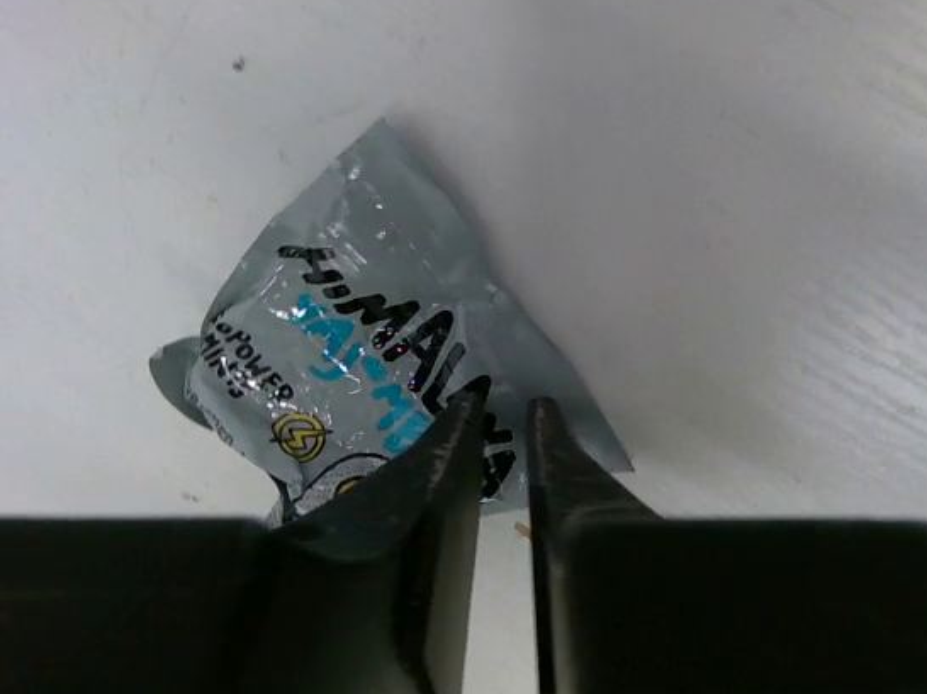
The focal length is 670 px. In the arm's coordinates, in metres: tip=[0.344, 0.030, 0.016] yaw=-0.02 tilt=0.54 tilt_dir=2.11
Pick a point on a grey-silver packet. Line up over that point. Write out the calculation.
Grey-silver packet: at (364, 309)
Where the gripper would land: (506, 412)
Gap right in the picture ≈ -0.028 m
Gap up in the picture ≈ 0.024 m
Picture right, in the arm's axes = (cos(yaw), sin(yaw)) = (cos(-0.02), sin(-0.02)) = (1.000, -0.020)
Picture up, in the arm's axes = (-sin(yaw), cos(yaw)) = (0.020, 1.000)
Move = gap right * picture right + gap up * picture up = -0.028 * (1.000, -0.020) + 0.024 * (0.020, 1.000) = (-0.028, 0.025) m
New position = tip + move = (0.344, 0.030) + (-0.028, 0.025) = (0.316, 0.055) m
Distance to move = sqrt((-0.028)^2 + 0.025^2) = 0.038 m
Lined up before moving (within 0.02 m)? 0.038 >= 0.02, so no
